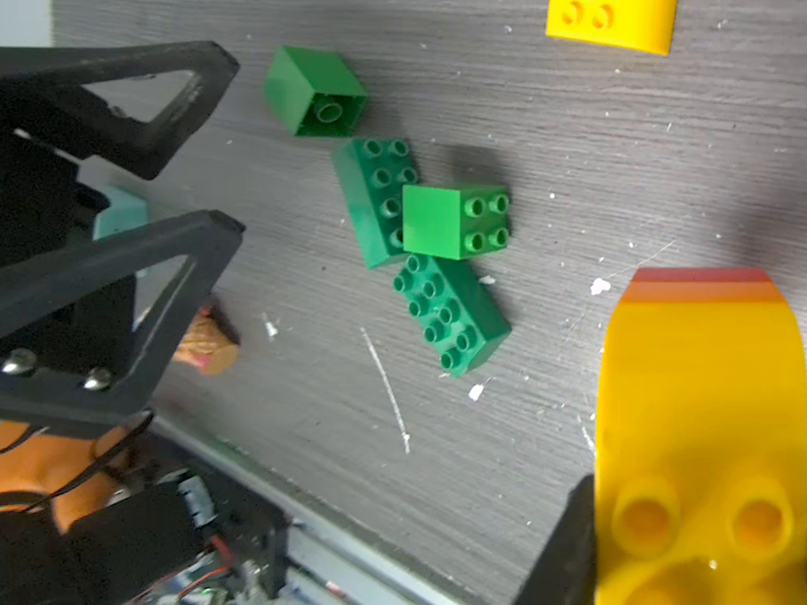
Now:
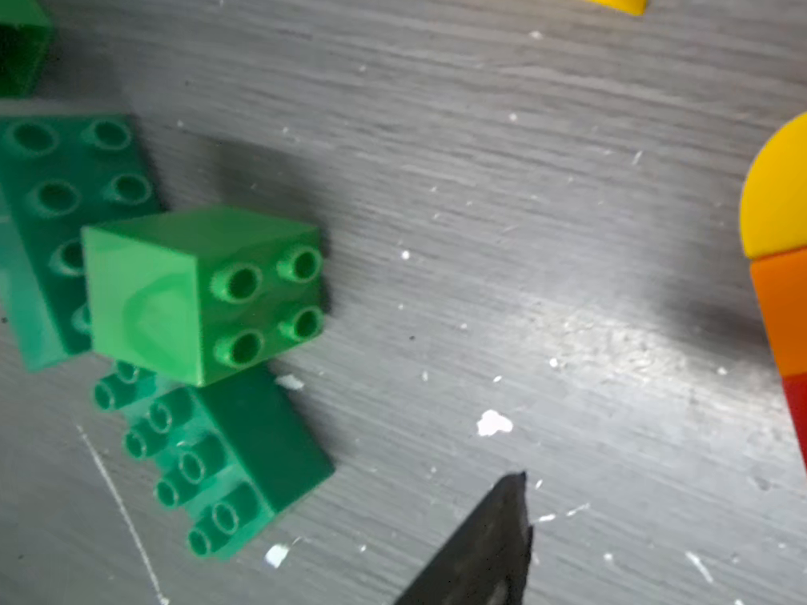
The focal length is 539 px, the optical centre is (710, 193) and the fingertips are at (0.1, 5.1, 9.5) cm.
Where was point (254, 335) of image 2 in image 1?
[480, 236]
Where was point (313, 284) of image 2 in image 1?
[504, 216]
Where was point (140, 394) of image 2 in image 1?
[417, 280]
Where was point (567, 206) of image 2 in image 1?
[635, 157]
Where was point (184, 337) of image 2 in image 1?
[451, 233]
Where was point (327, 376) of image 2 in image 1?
[508, 273]
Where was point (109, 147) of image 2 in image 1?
[400, 154]
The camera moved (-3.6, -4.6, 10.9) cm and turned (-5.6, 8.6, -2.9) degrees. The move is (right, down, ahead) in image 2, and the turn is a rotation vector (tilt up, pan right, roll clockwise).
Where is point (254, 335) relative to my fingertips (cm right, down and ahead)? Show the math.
Match in image 1: (480, 236)
Lens distortion: small
Without the rotation = (480, 236) rotated by (5.6, -8.6, 2.9) degrees = (377, 170)
Parallax in y = 170 − 335 = -165 px
Pixels from centre = 170 − 193 = -23 px
Depth = (focal length × move down − pixels from centre × move ahead) / parallax = (539 × (-4.6) − (-23) × 10.9) / (-165) = (-2479.4 − (-250.7)) / (-165) = -2228.7 / (-165) = 13.5 cm
Right of the camera ≈ -11.4 cm
Down from the camera ≈ 3.3 cm
Offset = (right, down, depth) − fingertips = (-11.4, 3.3, 13.5) − (0.1, 5.1, 9.5) = (-11.5, -1.8, 4.0) cm
Would closing now pinch that exact spot? no
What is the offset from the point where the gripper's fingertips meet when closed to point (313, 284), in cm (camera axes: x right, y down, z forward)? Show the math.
Match in image 1: (504, 216)
Lens distortion: small
Without the rotation = (504, 216) rotated by (5.6, -8.6, 2.9) degrees = (405, 150)
Parallax in y = 150 − 284 = -134 px
Pixels from centre = 150 − 193 = -43 px
Depth = (focal length × move down − pixels from centre × move ahead) / parallax = (539 × (-4.6) − (-43) × 10.9) / (-134) = (-2479.4 − (-468.7)) / (-134) = -2010.7 / (-134) = 15.0 cm
Right of the camera = (x − centre x) × depth / focal length = (313 − 710) × 15.0 / 539 = -11.0 cm
Down from the camera = (y − centre y) × depth / focal length = (284 − 193) × 15.0 / 539 = 2.5 cm
Offset = (right, down, depth) − fingertips = (-11.0, 2.5, 15.0) − (0.1, 5.1, 9.5) = (-11.1, -2.6, 5.5) cm
Would closing now pinch that exact spot? no
